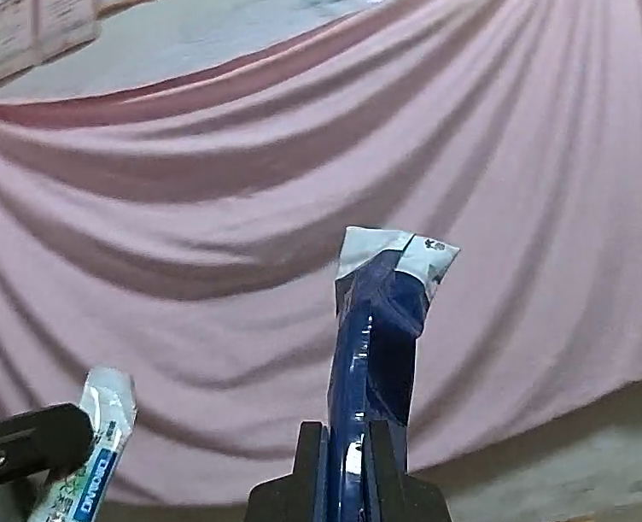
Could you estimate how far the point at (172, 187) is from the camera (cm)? 109.0 cm
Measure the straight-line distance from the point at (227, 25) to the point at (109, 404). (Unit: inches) 45.1 in
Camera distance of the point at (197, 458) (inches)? 41.3 in
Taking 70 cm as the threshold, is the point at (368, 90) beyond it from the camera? Yes
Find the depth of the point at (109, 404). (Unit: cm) 14.2 cm
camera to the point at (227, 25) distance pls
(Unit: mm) 1114 mm
